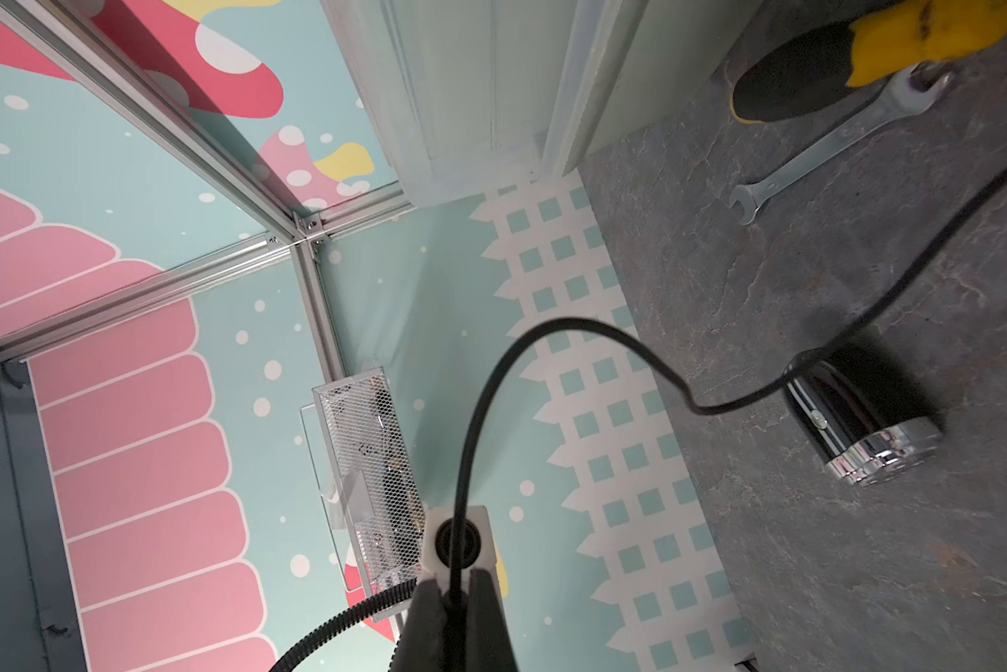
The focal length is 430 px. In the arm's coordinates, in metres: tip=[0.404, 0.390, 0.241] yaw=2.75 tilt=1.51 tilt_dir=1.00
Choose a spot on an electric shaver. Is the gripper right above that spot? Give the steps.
Electric shaver: pixel (860, 431)
Spot straight below the gripper: right of the image
Error right in the image: about 0.078 m (measured in the arm's xy plane; from this camera angle, the point appears left of the landing spot)
Error up in the image: about -0.125 m
Image right, in the arm's axes = (cos(yaw), sin(yaw)) = (cos(2.75), sin(2.75)) = (-0.924, 0.382)
Image up, in the arm's axes = (-sin(yaw), cos(yaw)) = (-0.382, -0.924)
Move = error right * image right + error up * image up = 0.078 * (-0.924, 0.382) + (-0.125) * (-0.382, -0.924) = (-0.024, 0.145) m
Goal = tip + move = (0.404, 0.390) + (-0.024, 0.145) = (0.380, 0.535) m
Distance to move = sqrt((-0.024)^2 + 0.145^2) = 0.147 m
Lined up (within 0.02 m)? 0.147 >= 0.02, so no
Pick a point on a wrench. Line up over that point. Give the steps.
Wrench: pixel (834, 146)
Spot straight below the gripper: right of the image
Error right in the image: about -0.051 m
Error up in the image: about -0.157 m
Image right, in the arm's axes = (cos(yaw), sin(yaw)) = (cos(2.75), sin(2.75)) = (-0.924, 0.382)
Image up, in the arm's axes = (-sin(yaw), cos(yaw)) = (-0.382, -0.924)
Move = error right * image right + error up * image up = -0.051 * (-0.924, 0.382) + (-0.157) * (-0.382, -0.924) = (0.107, 0.126) m
Goal = tip + move = (0.404, 0.390) + (0.107, 0.126) = (0.511, 0.516) m
Distance to move = sqrt(0.107^2 + 0.126^2) = 0.165 m
Lined up before moving (within 0.02 m)? 0.165 >= 0.02, so no
